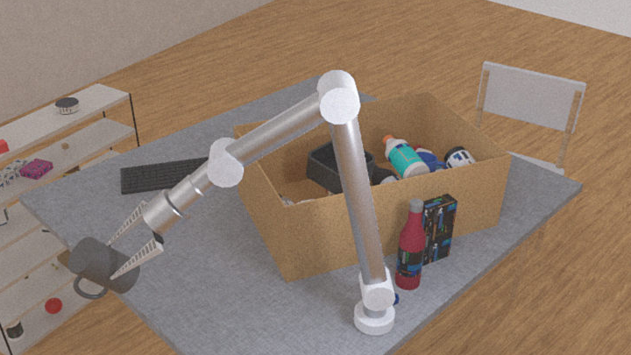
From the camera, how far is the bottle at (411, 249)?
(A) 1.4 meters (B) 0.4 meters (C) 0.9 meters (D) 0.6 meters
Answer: A
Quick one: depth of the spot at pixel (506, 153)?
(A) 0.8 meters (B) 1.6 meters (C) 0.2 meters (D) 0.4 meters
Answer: B
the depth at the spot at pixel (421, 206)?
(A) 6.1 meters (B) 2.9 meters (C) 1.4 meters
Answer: C
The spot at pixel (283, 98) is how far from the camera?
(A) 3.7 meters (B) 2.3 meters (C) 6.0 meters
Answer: B
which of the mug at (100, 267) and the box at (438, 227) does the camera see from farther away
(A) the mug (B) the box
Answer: B
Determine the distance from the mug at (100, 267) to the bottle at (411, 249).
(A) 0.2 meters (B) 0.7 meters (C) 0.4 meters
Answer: B
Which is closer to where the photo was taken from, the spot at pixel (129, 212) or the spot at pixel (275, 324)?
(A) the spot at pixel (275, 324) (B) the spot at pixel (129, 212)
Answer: A
